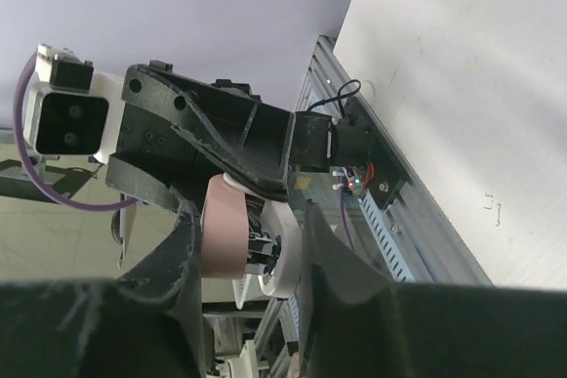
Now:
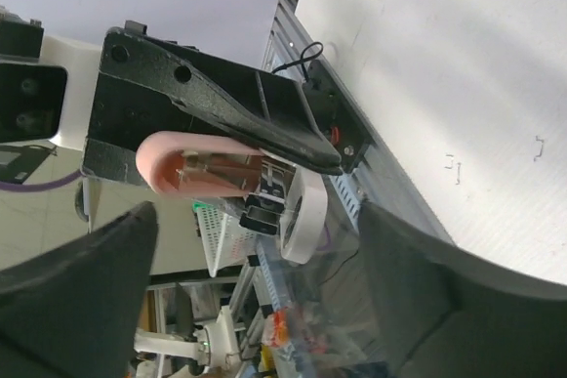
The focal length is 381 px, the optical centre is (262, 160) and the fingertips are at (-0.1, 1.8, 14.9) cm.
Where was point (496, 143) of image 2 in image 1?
[539, 184]
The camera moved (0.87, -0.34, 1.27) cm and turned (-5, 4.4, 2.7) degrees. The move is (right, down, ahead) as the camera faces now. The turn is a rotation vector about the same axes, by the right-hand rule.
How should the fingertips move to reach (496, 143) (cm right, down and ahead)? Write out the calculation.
Match in image 1: (539, 184)
Lens distortion: small
Corrected for the turn = (539, 184) rotated by (5, -4.4, -2.7) degrees = (497, 139)
Disparity in y = 139 − 143 = -4 px, too small to triangulate
Depth by eye ≈ 31.9 cm
Right of the camera ≈ 19.8 cm
Down from the camera ≈ -1.4 cm
From the fingertips = (right, down, depth) − fingertips = (19.8, -1.4, 31.9) − (-0.1, 1.8, 14.9) = (19.9, -3.2, 17.0) cm
Would the fingertips close on that exact spot? no
